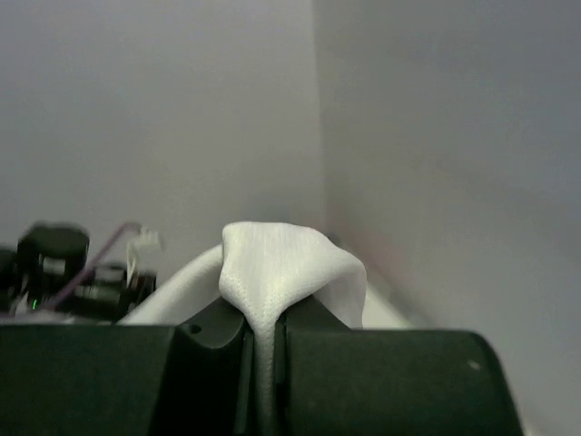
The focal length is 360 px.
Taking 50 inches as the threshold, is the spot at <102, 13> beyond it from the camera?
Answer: No.
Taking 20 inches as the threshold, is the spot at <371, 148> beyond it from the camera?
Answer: Yes.
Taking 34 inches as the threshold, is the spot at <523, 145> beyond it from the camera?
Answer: No.
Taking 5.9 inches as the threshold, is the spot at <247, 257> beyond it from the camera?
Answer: No.
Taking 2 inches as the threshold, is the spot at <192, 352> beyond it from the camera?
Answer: No.
